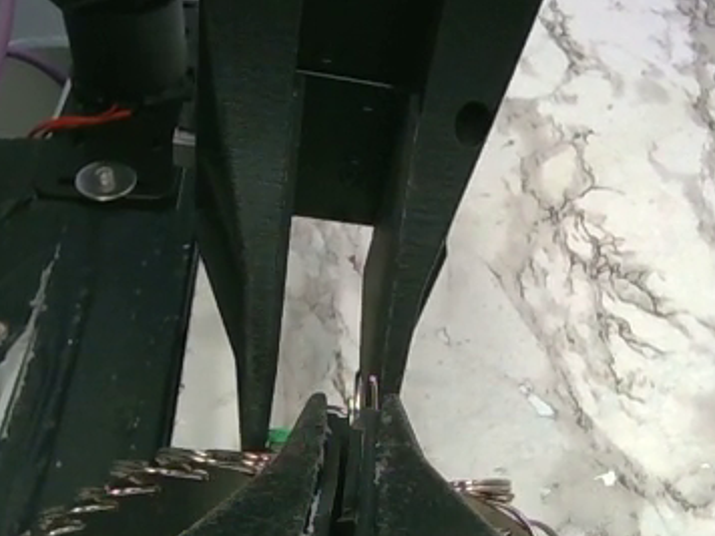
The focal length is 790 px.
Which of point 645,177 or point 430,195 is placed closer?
point 430,195

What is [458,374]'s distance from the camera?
0.344 meters

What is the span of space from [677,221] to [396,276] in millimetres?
303

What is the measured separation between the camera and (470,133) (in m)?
0.172

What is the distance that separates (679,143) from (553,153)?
0.274 ft

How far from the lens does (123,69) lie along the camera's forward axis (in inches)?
16.99

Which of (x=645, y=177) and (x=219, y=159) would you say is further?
(x=645, y=177)

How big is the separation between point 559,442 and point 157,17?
293mm

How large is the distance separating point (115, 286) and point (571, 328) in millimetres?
213

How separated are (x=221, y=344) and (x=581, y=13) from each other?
0.390m

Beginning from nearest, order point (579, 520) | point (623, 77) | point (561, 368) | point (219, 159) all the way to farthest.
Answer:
point (219, 159), point (579, 520), point (561, 368), point (623, 77)

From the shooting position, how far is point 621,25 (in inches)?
22.48

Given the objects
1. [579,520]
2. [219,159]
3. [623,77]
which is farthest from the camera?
[623,77]

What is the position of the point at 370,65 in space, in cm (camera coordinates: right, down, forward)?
(0.3, -4.7, 18.7)

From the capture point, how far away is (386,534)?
0.080m

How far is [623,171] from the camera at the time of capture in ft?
1.480

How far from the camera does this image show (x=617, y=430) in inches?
12.85

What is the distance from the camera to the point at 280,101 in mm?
164

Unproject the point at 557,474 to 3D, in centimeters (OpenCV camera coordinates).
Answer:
(8.1, 8.4, 31.1)

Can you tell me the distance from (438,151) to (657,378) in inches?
8.87

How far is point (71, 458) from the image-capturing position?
30.5 cm

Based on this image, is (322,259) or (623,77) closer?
(322,259)

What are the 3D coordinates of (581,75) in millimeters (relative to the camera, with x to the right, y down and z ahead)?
(148, -127, 520)
